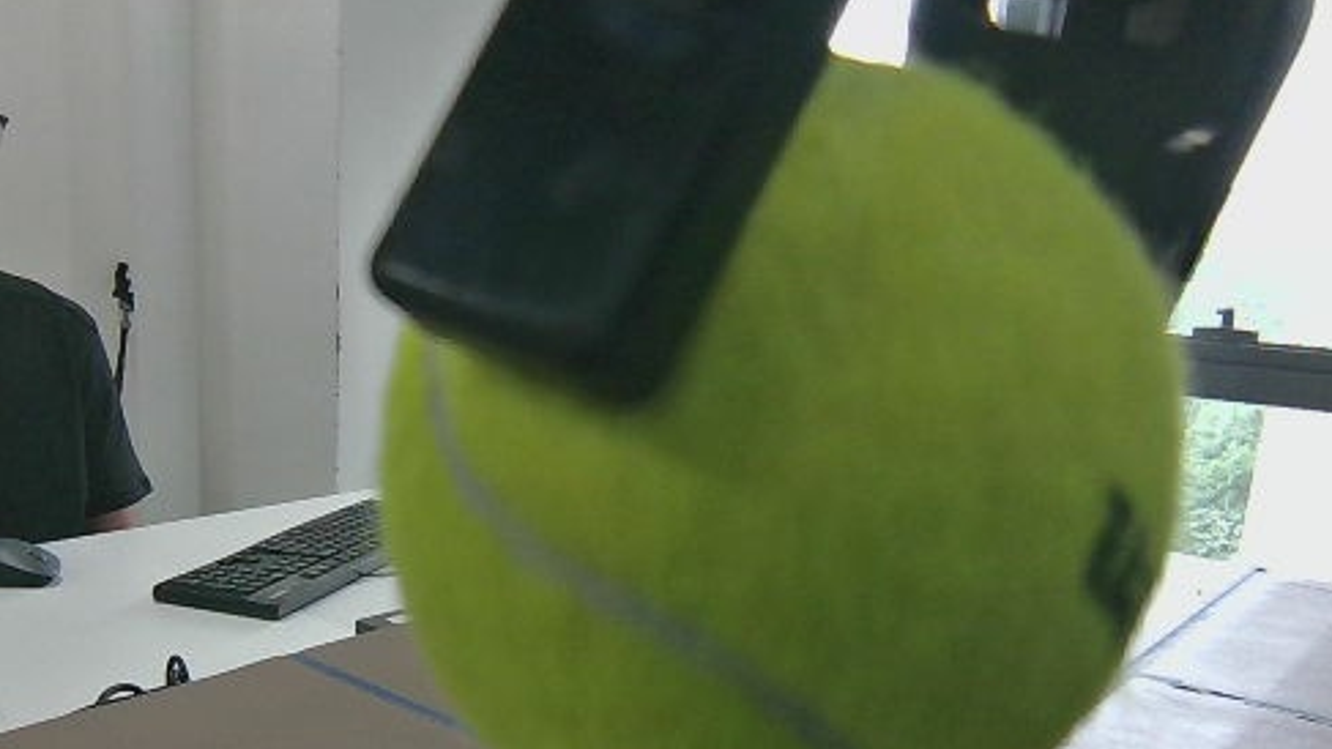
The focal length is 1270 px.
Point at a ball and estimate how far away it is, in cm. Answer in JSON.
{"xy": [780, 610], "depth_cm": 14.1}
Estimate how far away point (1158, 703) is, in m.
0.817
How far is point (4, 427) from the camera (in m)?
1.418
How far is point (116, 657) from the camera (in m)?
1.079
